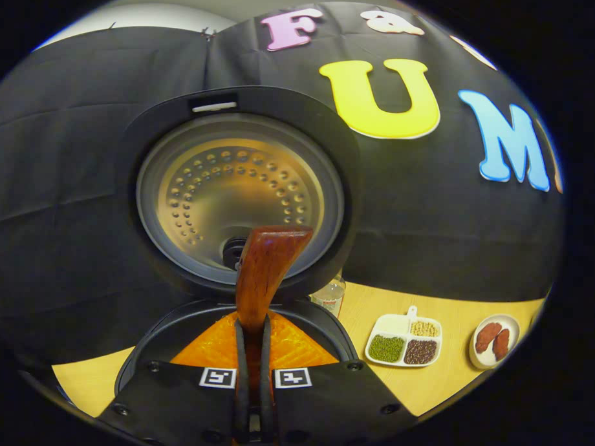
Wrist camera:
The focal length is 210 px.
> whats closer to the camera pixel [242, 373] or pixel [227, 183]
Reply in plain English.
Looking at pixel [242, 373] and pixel [227, 183], what sits nearer the lens is pixel [242, 373].
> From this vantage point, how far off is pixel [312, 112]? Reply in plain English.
The camera depth at pixel [312, 112] is 119 mm.
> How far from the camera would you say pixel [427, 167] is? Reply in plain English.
The estimated depth of pixel [427, 167] from the camera is 459 mm.
